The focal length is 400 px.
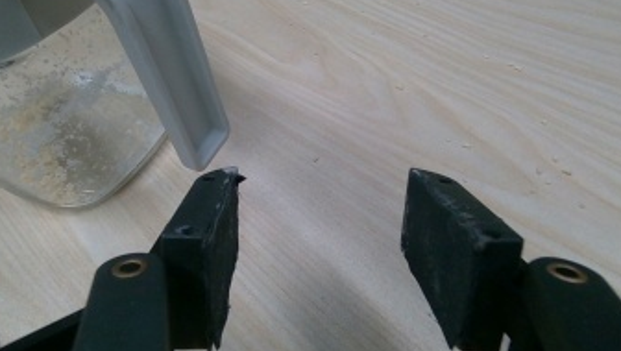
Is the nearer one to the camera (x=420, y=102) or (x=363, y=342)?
(x=363, y=342)

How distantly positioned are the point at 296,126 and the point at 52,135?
9.4cm

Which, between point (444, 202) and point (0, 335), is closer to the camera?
point (444, 202)

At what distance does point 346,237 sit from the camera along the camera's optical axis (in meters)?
0.144

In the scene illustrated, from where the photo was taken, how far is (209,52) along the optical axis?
211mm

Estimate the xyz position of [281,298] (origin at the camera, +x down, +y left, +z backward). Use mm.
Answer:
(40, 10, -131)

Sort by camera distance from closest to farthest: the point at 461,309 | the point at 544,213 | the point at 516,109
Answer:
the point at 461,309 < the point at 544,213 < the point at 516,109

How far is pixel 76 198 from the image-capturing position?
0.145 m

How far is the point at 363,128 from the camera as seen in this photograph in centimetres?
17.6

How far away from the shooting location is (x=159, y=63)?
0.338 feet

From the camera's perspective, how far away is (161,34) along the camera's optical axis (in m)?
0.101

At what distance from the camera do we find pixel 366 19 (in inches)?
8.91

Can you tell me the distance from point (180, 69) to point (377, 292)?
92 millimetres

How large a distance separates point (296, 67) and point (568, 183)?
0.416ft

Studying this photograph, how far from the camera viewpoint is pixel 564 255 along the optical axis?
0.140m

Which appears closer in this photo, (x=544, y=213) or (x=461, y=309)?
(x=461, y=309)

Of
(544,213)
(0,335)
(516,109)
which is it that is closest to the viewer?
(0,335)

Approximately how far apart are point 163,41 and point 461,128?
127mm

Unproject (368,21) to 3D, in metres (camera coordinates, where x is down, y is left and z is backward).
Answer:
(-0.086, -0.032, -0.225)

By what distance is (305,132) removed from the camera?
0.574 feet

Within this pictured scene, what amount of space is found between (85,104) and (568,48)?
0.221 metres

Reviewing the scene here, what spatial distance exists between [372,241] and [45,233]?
12.1 centimetres

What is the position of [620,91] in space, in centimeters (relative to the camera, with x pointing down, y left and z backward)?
(-3.8, -13.8, -18.8)
